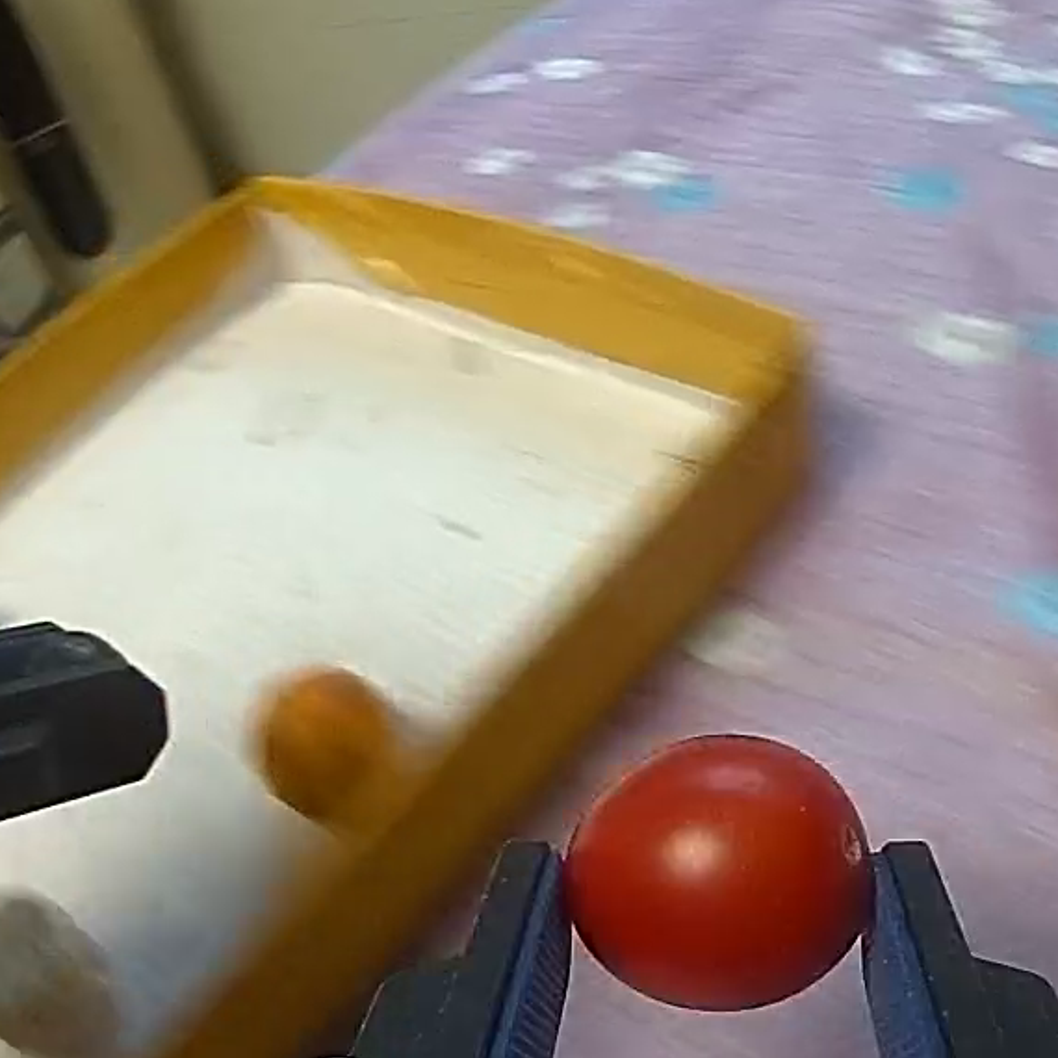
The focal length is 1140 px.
[request] Suppose the arm on whichever side of the frame is closer handles the red tomato at [715, 877]. Is that the left-side arm?
[reply] no
[request] Where would you grab the red tomato at [715, 877], its right or left side, to pull it in toward the middle of the image?
[reply] left
